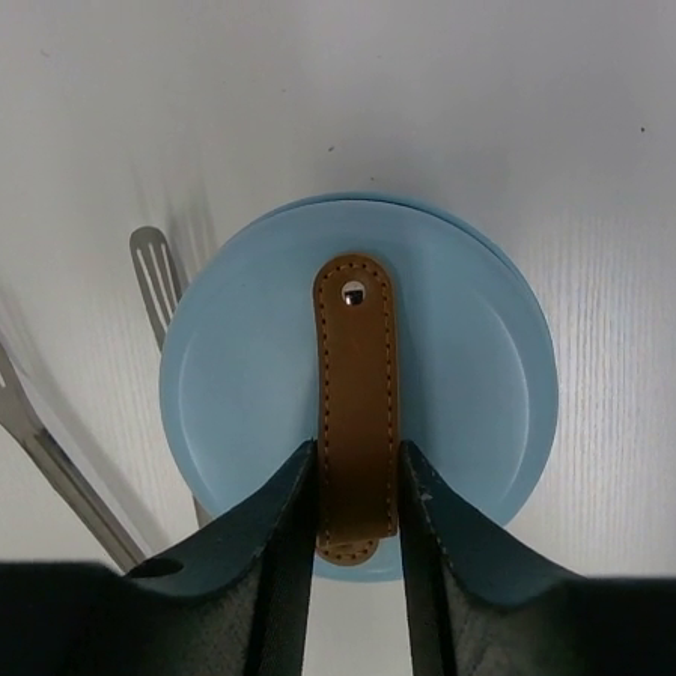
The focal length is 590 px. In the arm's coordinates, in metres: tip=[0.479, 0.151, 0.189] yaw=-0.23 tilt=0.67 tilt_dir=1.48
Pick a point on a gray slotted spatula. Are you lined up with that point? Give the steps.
Gray slotted spatula: pixel (24, 422)
Spot straight below the gripper: (355, 446)
Gap right in the picture ≈ -0.217 m
Gap up in the picture ≈ -0.055 m, after correcting for the viewing angle (in raw pixels, the point is above the landing spot)
Picture right, in the arm's axes = (cos(yaw), sin(yaw)) = (cos(-0.23), sin(-0.23)) = (0.974, -0.228)
Picture up, in the arm's axes = (-sin(yaw), cos(yaw)) = (0.228, 0.974)
Move = gap right × picture right + gap up × picture up = -0.217 × (0.974, -0.228) + (-0.055) × (0.228, 0.974) = (-0.224, -0.004) m
Goal = tip + move = (0.479, 0.151) + (-0.224, -0.004) = (0.255, 0.147) m
Distance to move = √((-0.224)² + (-0.004)²) = 0.224 m
Lined up (within 0.02 m)? 0.224 ≥ 0.02, so no
